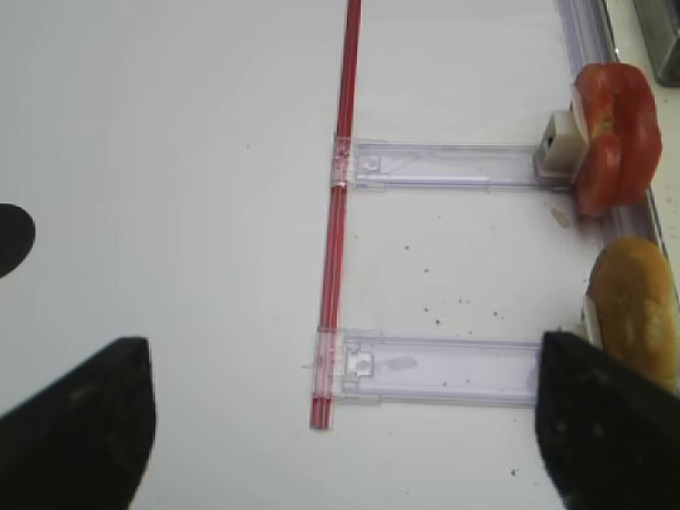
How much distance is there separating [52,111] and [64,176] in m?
0.063

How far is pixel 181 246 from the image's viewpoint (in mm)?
386

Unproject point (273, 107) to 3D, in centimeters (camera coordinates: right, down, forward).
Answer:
(-4.8, -10.5, 43.9)

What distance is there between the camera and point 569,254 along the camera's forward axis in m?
0.370

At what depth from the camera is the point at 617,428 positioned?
0.299ft

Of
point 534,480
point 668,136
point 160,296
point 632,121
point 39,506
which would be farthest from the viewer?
point 668,136

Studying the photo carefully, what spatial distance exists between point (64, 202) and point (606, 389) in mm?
388

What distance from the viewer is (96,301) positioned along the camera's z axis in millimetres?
371

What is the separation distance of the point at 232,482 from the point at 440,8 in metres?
0.373

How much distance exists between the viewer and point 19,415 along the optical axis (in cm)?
8.8

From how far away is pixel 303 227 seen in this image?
1.274 feet

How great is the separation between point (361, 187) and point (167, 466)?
0.654 ft

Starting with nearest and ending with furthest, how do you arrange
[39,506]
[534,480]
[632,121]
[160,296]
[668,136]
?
[39,506], [534,480], [632,121], [160,296], [668,136]

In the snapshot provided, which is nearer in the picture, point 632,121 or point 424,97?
point 632,121

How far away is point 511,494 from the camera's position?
308 mm

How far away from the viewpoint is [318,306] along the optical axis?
0.361m

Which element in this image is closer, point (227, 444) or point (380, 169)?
point (227, 444)

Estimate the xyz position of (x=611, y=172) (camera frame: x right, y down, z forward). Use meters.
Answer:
(0.145, -0.044, 0.331)

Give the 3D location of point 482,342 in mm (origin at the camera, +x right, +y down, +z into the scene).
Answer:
(79, 48, 344)

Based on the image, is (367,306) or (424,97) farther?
(424,97)

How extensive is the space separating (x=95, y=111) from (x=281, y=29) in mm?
153

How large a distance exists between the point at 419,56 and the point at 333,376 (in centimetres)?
25.2

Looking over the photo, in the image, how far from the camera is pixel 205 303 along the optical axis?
0.366 metres
